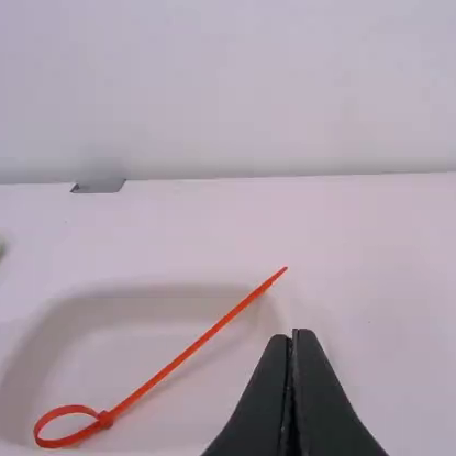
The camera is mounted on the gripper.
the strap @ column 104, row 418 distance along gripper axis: 11.7 cm.
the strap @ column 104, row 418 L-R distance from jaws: 12.3 cm to the left.
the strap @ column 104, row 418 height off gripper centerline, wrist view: 17.9 cm down.
